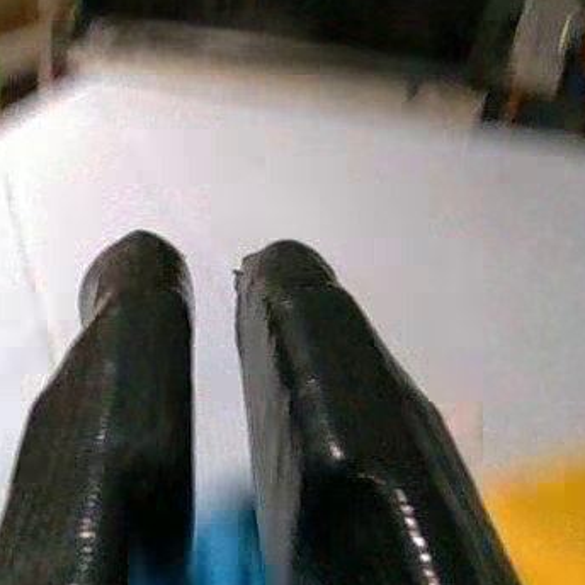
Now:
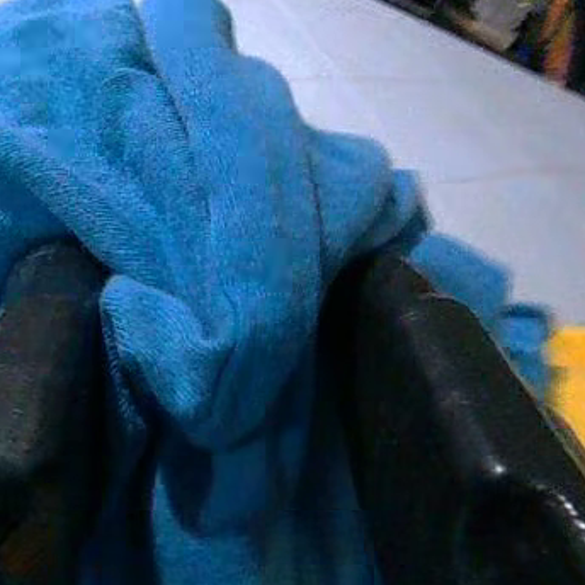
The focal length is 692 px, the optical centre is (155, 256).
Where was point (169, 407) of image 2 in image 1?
out of view
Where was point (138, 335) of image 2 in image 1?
out of view
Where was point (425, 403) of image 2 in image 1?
on the gripper
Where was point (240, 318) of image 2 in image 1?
out of view
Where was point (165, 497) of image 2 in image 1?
out of view
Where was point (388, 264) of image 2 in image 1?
on the gripper
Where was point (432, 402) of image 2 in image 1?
on the gripper
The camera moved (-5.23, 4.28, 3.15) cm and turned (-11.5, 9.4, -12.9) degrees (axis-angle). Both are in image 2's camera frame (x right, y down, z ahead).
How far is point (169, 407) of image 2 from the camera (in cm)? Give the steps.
Match in image 1: out of view, so can't triangulate
Depth by eye ~ 7.3 cm
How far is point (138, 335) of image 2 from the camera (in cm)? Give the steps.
Match in image 1: out of view, so can't triangulate
Depth by eye ~ 7.4 cm
